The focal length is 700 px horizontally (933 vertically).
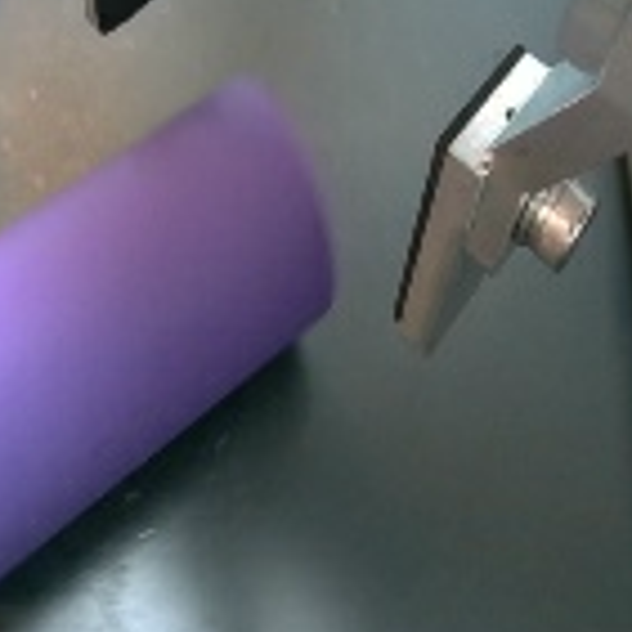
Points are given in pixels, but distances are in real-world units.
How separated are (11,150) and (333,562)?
0.419 ft

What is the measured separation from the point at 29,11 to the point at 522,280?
0.167m

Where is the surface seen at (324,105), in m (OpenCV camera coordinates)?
(0.003, -0.049, 0.217)

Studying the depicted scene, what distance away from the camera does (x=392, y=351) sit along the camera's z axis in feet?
0.625

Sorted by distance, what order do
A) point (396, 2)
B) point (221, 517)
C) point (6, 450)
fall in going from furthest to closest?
point (396, 2)
point (221, 517)
point (6, 450)

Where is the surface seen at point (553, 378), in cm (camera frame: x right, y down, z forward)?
(6.2, 1.2, 19.4)

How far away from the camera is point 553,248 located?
11.4 cm

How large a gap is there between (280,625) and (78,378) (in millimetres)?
66

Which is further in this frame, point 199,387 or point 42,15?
point 42,15

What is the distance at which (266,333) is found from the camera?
0.153 meters

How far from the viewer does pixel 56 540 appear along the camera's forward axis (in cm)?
16.2

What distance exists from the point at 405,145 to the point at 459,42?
0.127 feet

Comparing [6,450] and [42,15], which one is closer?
[6,450]

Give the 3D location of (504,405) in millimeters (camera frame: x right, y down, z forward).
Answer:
(48, 17, 189)

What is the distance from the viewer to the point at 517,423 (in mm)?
188

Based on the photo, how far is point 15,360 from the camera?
0.413 feet

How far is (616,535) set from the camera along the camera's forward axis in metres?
0.181

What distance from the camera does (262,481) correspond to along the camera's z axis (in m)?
0.174

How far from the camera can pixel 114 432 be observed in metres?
0.137

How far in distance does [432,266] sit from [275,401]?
6.7cm

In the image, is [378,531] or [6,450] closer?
[6,450]

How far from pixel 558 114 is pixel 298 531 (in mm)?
99

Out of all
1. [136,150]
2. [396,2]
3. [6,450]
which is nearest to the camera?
[6,450]
